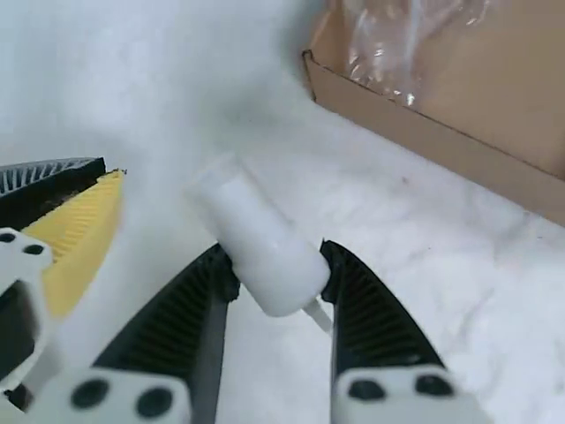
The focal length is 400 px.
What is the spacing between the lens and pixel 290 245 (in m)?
0.120

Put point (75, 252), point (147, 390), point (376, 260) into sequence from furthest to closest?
point (376, 260) → point (75, 252) → point (147, 390)

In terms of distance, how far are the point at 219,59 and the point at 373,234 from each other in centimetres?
13.3

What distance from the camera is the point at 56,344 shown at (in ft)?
0.709

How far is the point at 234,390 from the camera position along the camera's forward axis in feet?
0.644

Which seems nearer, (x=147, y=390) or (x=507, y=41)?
(x=147, y=390)

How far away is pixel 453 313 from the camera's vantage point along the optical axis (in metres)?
0.188

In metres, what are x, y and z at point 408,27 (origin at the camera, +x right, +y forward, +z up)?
(0.063, 0.212, 0.098)

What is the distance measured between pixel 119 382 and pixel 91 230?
3.81 inches

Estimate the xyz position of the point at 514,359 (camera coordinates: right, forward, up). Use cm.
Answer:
(10.2, 18.1, -6.7)

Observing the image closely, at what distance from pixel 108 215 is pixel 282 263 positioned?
89mm

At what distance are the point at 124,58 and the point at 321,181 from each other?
0.465ft

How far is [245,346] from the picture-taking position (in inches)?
7.83

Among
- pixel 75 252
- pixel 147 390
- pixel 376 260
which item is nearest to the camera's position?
pixel 147 390

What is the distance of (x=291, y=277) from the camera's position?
0.118m

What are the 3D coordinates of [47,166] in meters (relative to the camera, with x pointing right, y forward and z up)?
(-0.106, 0.174, 0.020)

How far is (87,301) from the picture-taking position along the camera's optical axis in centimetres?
21.6

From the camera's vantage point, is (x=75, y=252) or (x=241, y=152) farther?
(x=241, y=152)

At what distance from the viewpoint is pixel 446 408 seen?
7.2 cm

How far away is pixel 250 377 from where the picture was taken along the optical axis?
0.196 meters
